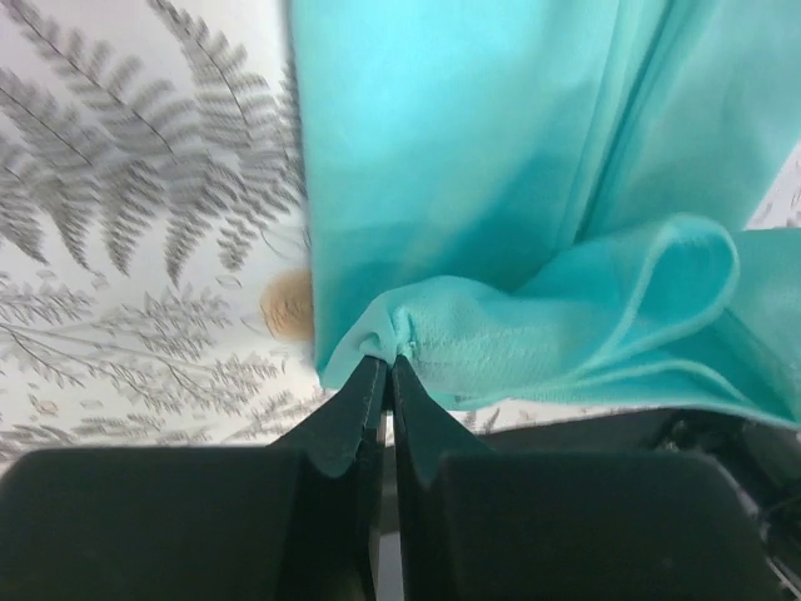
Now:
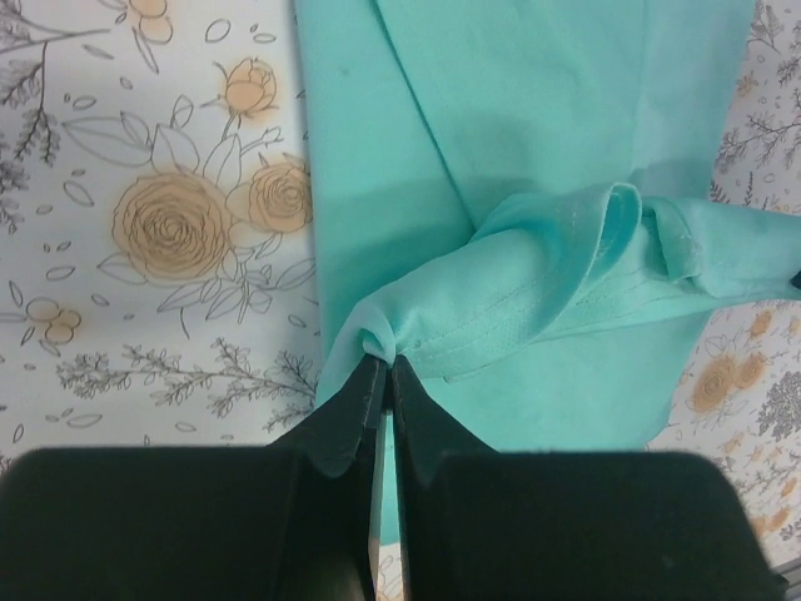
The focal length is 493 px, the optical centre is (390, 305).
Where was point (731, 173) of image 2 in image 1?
out of view
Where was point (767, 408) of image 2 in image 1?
out of view
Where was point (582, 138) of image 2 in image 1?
out of view
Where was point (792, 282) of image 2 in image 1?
out of view
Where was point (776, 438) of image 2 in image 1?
out of view
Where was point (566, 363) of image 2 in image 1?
out of view
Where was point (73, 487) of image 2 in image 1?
on the gripper
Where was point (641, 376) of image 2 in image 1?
out of view
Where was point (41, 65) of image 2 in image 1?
out of view
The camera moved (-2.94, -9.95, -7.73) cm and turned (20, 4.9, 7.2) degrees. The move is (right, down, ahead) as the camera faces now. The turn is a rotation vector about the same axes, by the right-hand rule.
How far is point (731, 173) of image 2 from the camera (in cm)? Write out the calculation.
Match in image 1: out of view, so can't triangulate
Estimated depth ≈ 28.7 cm
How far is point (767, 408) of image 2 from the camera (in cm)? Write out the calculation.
Match in image 1: out of view, so can't triangulate
Estimated depth ≈ 39.4 cm
